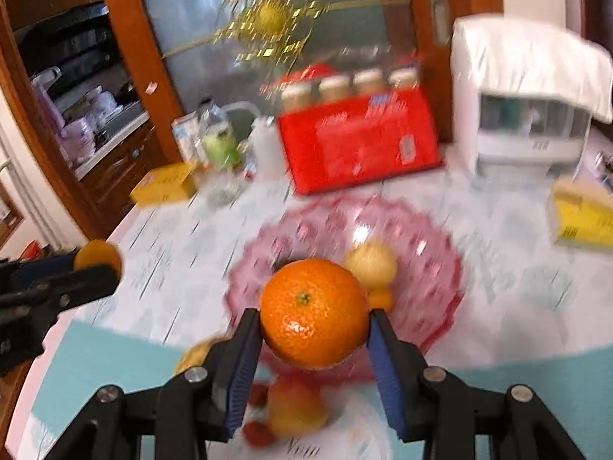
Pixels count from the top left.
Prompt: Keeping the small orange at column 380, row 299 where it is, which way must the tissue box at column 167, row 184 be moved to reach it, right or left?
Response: right

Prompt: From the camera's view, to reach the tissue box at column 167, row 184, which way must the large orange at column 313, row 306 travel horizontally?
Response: left

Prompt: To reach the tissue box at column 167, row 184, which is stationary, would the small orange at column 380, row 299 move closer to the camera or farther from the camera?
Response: farther

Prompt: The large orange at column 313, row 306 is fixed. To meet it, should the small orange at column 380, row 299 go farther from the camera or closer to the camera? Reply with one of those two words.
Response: closer

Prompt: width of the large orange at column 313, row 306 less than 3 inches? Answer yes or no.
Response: yes

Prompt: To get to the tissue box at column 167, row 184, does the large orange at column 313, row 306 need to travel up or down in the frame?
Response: up

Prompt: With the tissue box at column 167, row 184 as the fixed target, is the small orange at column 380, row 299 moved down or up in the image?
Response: up

